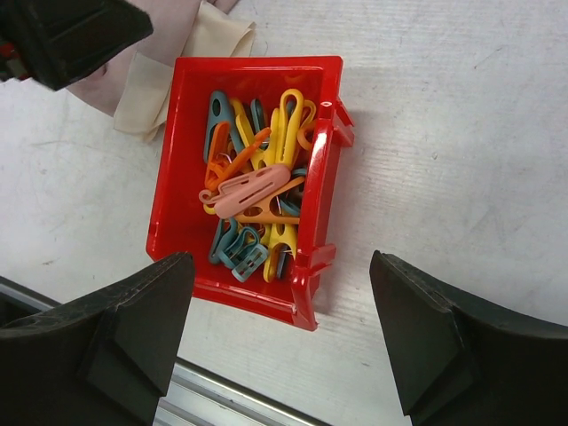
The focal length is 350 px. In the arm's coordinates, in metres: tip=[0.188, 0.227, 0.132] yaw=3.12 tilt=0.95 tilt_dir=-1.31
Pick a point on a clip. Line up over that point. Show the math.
Clip: at (259, 213)
Spot straight below the gripper: (314, 246)
Offset right in the picture ≈ -0.050 m
Offset up in the picture ≈ 0.021 m
Picture right, in the arm's axes = (cos(yaw), sin(yaw)) = (cos(3.12), sin(3.12)) = (-1.000, 0.022)
Picture up, in the arm's axes = (-sin(yaw), cos(yaw)) = (-0.022, -1.000)
Move = offset right × picture right + offset up × picture up = -0.050 × (-1.000, 0.022) + 0.021 × (-0.022, -1.000) = (0.050, -0.022) m
Target = tip + move = (0.188, 0.227) + (0.050, -0.022) = (0.238, 0.205) m
Length of the move = √(0.050² + (-0.022)²) = 0.055 m
Lined up before moving (within 0.02 m)? 0.055 ≥ 0.02, so no
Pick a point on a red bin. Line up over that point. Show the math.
Red bin: at (180, 225)
Spot straight below the gripper: (314, 246)
Offset right in the picture ≈ -0.110 m
Offset up in the picture ≈ 0.011 m
Picture right, in the arm's axes = (cos(yaw), sin(yaw)) = (cos(3.12), sin(3.12)) = (-1.000, 0.022)
Picture up, in the arm's axes = (-sin(yaw), cos(yaw)) = (-0.022, -1.000)
Move = offset right × picture right + offset up × picture up = -0.110 × (-1.000, 0.022) + 0.011 × (-0.022, -1.000) = (0.110, -0.013) m
Target = tip + move = (0.188, 0.227) + (0.110, -0.013) = (0.298, 0.214) m
Length of the move = √(0.110² + (-0.013)²) = 0.111 m
Lined up before moving (within 0.02 m)? 0.111 ≥ 0.02, so no
